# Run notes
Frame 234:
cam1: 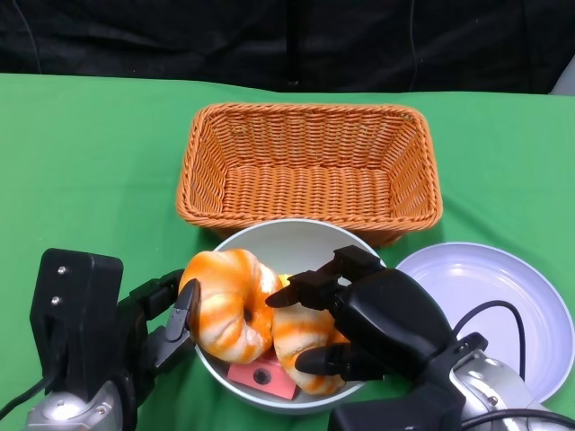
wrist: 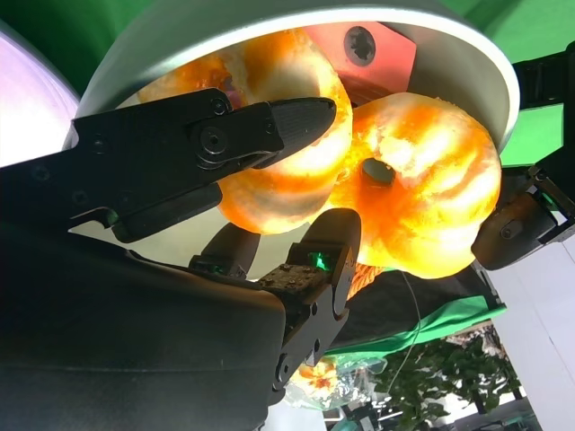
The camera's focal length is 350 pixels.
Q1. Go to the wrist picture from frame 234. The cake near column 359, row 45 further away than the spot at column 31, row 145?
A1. Nope.

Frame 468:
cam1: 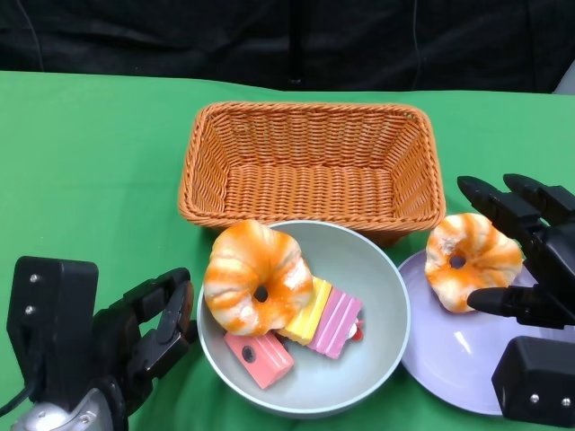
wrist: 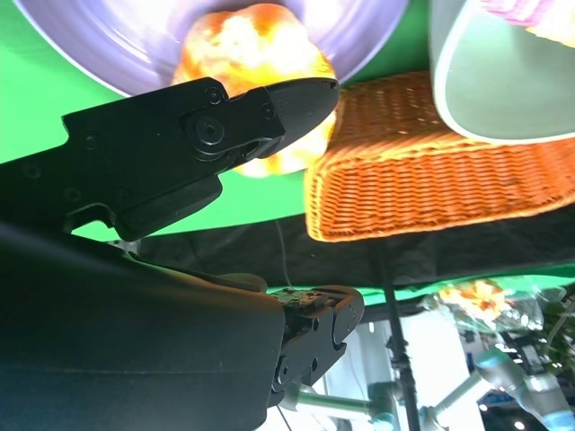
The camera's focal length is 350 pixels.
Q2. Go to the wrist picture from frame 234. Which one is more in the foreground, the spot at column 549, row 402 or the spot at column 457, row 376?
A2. spot at column 549, row 402

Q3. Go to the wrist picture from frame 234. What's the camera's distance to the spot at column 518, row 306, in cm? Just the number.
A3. 212

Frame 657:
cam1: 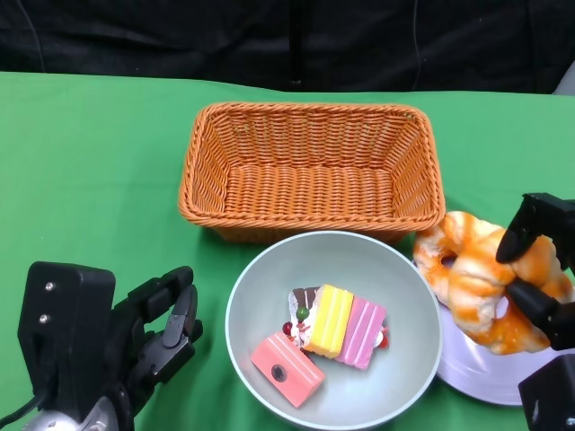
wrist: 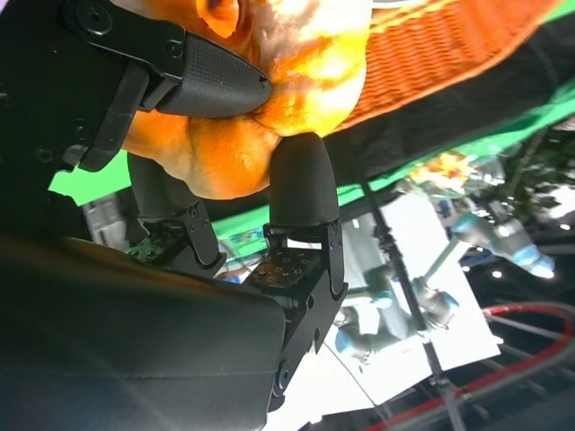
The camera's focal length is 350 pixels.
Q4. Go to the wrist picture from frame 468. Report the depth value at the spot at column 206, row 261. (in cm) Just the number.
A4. 83

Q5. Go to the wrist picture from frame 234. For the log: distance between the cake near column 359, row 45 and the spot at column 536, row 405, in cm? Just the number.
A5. 265

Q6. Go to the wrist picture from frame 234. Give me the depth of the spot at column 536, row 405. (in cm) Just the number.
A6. 205

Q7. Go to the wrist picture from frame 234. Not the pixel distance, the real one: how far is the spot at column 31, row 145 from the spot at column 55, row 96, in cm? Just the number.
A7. 5

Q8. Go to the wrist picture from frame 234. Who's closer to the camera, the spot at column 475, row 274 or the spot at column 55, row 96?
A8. spot at column 55, row 96

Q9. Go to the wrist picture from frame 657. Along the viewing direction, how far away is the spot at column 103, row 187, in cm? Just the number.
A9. 49

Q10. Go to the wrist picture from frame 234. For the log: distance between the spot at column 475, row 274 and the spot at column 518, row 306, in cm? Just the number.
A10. 139

